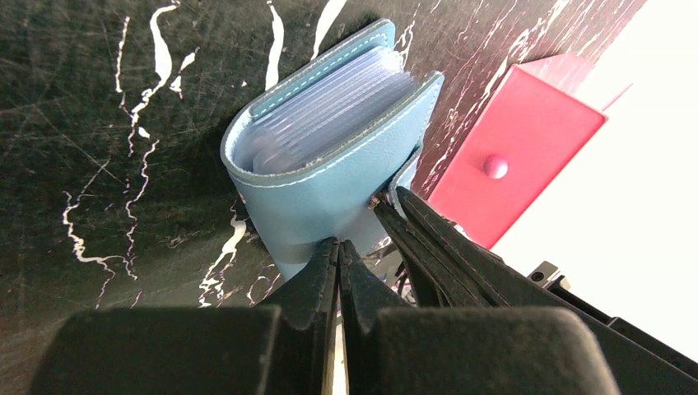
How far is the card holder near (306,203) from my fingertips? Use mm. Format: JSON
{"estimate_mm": 46}
